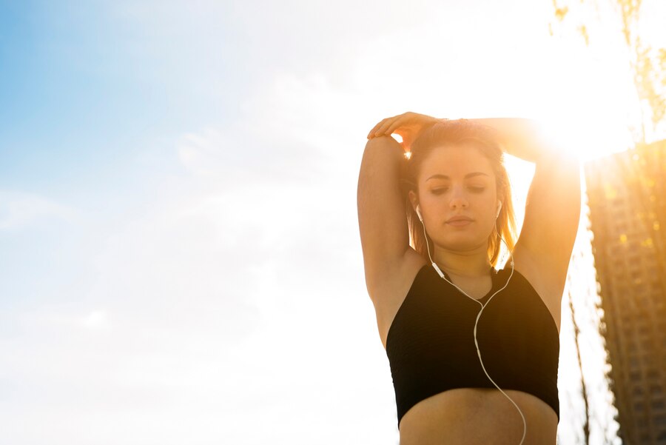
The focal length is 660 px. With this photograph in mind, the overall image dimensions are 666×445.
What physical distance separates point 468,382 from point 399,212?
2.42 ft

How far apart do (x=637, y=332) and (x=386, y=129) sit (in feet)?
41.0

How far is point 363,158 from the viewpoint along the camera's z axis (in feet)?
8.64

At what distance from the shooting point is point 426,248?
2525 mm

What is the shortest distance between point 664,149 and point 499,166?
8227 mm

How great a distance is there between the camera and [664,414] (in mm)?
18859

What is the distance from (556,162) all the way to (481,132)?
40 centimetres

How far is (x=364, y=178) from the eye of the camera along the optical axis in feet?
8.41

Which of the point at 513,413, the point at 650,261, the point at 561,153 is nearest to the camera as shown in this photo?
the point at 513,413

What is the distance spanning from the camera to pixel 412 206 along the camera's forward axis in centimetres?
259

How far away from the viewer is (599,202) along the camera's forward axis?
55.6ft

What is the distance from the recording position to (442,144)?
2443mm

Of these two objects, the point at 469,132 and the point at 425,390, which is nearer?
the point at 425,390

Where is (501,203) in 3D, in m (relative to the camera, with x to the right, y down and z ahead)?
(0.67, -0.07, 2.62)

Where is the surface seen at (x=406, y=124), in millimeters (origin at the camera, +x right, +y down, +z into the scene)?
(309, -410, 2770)

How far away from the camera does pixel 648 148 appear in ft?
31.7

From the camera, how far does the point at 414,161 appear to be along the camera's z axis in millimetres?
2531

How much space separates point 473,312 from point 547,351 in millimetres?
287

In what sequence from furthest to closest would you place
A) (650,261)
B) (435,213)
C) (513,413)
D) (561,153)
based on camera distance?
1. (650,261)
2. (561,153)
3. (435,213)
4. (513,413)

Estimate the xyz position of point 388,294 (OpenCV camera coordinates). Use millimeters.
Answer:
(190, 248, 2277)

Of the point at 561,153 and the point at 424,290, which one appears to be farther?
the point at 561,153

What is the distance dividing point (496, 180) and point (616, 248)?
13.3 m

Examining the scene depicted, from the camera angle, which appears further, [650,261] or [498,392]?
[650,261]
